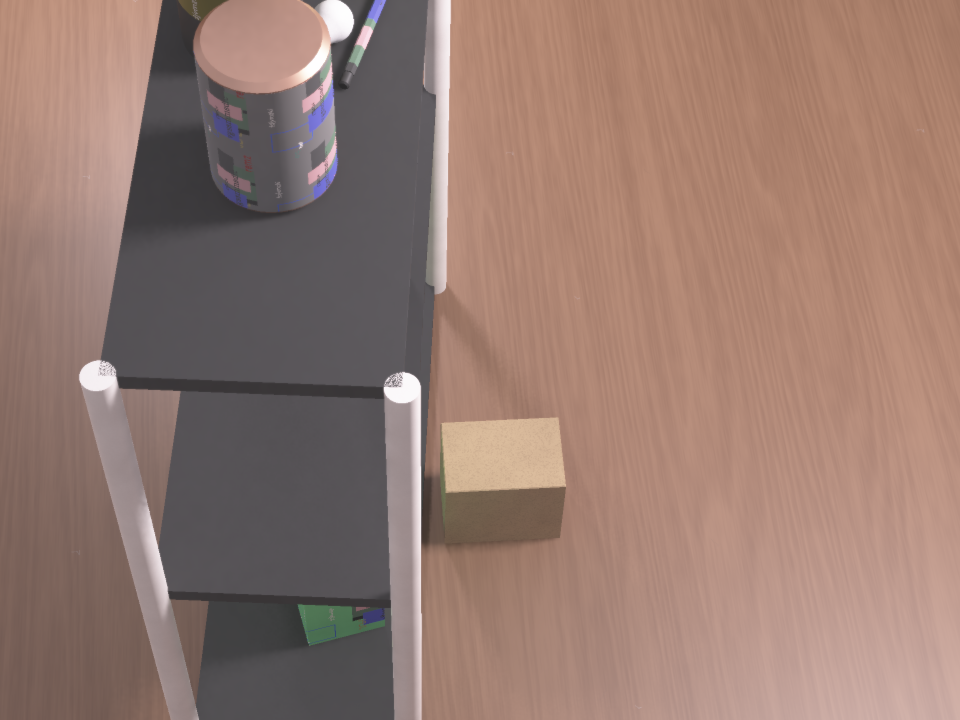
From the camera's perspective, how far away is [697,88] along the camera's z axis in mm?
1869

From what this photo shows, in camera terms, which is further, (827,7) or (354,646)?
(827,7)

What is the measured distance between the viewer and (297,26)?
1.046 m

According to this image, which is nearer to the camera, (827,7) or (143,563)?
(143,563)

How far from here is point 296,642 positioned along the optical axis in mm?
1516

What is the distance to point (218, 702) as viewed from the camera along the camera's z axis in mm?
1486

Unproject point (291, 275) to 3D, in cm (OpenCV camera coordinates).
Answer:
(-10.6, -4.8, 108.9)

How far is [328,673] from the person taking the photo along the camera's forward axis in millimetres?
1502

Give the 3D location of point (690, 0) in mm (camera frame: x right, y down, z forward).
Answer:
(211, -361, 1935)

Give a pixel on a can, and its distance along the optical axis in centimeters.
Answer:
(267, 102), 103.1 centimeters

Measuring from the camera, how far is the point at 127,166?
1.798 metres

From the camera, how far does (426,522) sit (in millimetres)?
1593

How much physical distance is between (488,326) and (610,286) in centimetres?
11.9

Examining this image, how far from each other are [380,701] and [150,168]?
20.99 inches

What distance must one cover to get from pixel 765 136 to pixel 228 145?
0.877m

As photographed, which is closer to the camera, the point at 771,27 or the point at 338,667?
the point at 338,667

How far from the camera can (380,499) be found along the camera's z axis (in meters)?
1.300

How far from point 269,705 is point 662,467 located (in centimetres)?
38.9
